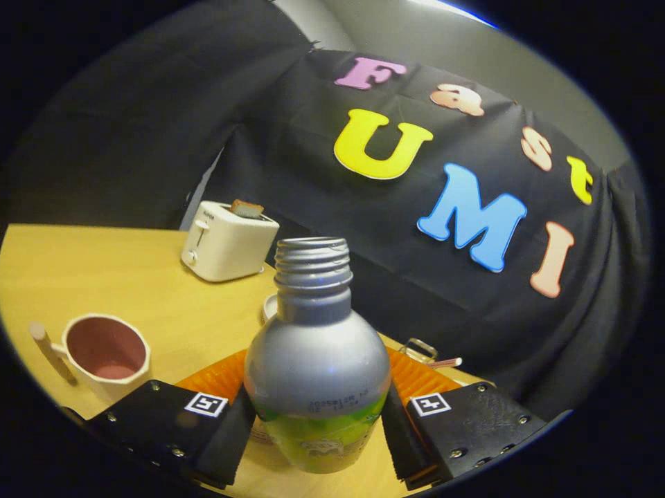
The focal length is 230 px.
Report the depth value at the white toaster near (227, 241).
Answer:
0.438 meters
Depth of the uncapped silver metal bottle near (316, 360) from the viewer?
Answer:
0.074 meters
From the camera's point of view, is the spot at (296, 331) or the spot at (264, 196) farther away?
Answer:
the spot at (264, 196)
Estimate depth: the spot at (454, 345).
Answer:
0.589 meters
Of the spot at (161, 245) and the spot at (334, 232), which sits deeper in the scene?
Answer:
the spot at (334, 232)
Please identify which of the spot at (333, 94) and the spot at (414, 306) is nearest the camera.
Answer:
the spot at (414, 306)
